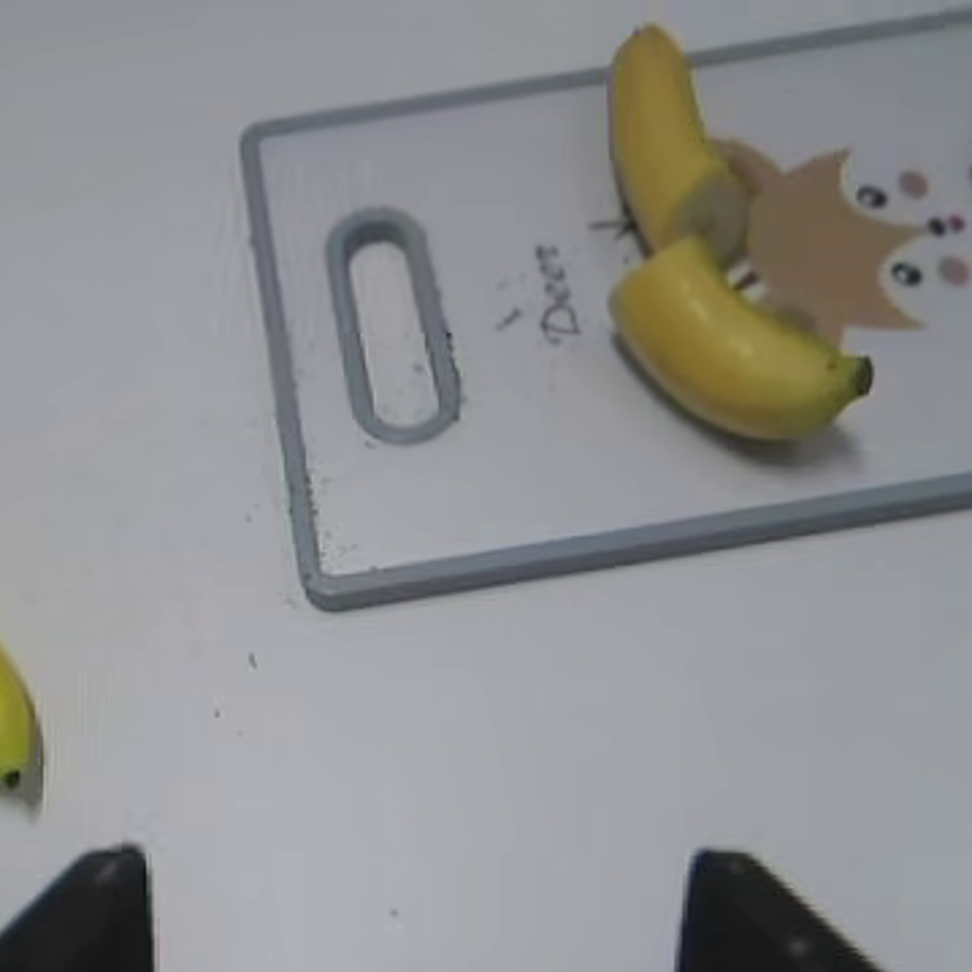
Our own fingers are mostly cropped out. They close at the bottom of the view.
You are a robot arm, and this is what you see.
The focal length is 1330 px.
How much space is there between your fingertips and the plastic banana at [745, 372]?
35.0 centimetres
